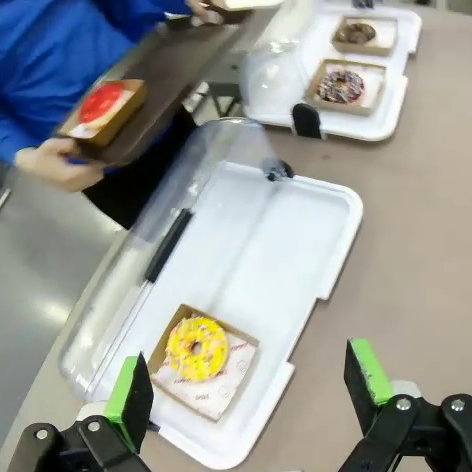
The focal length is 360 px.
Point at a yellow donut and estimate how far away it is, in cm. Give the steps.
Position in the image: (198, 344)
Edges: (197, 317), (197, 381)
Size in pixels = 381 - 317 = 64 px
True size ≈ 9.3 cm
Distance = focal length * true size / size in pixels = 360 * 9.3 / 64 = 52.3 cm
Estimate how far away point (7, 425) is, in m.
1.683
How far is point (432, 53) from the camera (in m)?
0.631
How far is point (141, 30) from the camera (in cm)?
69.8
